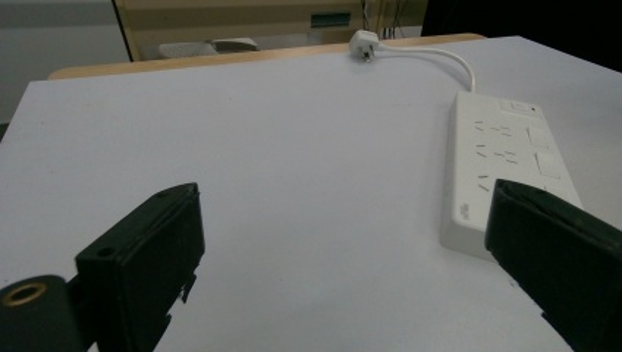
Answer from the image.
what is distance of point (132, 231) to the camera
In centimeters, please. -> ~6.6 cm
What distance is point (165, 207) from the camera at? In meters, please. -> ~0.076 m
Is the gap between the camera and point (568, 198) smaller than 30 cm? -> Yep
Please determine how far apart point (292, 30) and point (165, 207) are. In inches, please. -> ~64.2 in
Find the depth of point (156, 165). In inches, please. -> ~10.2 in
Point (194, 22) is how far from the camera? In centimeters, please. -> ~132.4 cm
